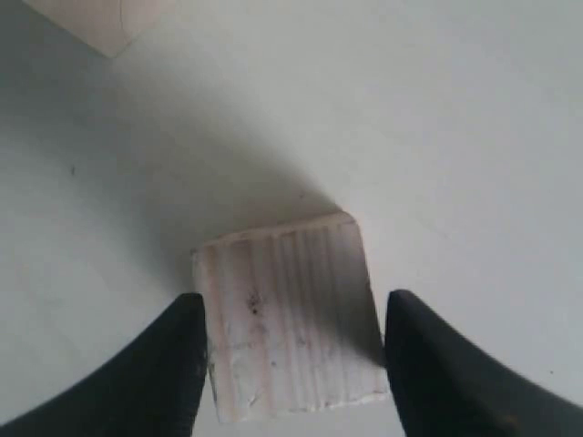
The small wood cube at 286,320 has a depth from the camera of 0.127 m.
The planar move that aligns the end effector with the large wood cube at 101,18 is 0.065 m left and 0.078 m up.
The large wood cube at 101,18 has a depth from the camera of 0.154 m.
